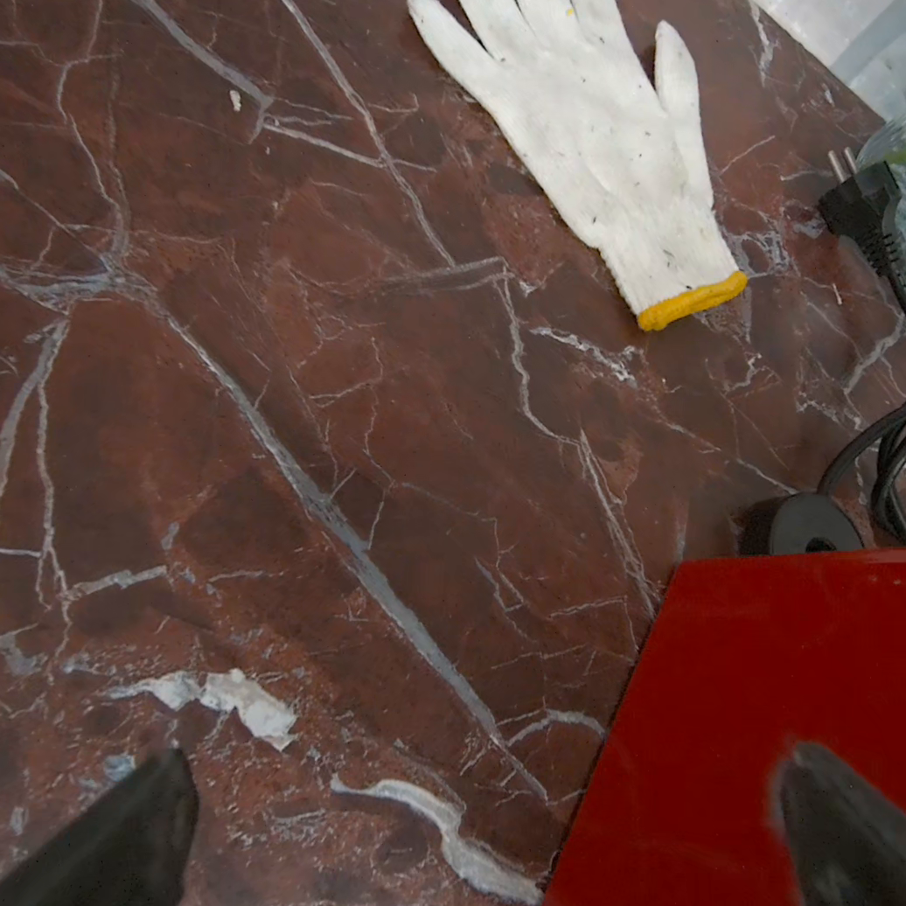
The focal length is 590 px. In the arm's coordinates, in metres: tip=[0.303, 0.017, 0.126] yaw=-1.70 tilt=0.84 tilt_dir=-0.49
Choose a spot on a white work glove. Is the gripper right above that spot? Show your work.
White work glove: at (603, 134)
Spot straight below the gripper: (362, 707)
Offset right in the image ~ 0.102 m
Offset up in the image ~ 0.243 m
Image right, in the arm's axes = (cos(yaw), sin(yaw)) = (cos(-1.70), sin(-1.70)) = (-0.129, -0.992)
Image up, in the arm's axes = (-sin(yaw), cos(yaw)) = (0.992, -0.129)
Move = offset right * image right + offset up * image up = 0.102 * (-0.129, -0.992) + 0.243 * (0.992, -0.129) = (0.228, -0.133) m
New position = tip + move = (0.303, 0.017) + (0.228, -0.133) = (0.531, -0.116) m
Distance to move = sqrt(0.228**2 + (-0.133)**2) = 0.264 m
Lined up (within 0.02 m)? 0.264 >= 0.02, so no
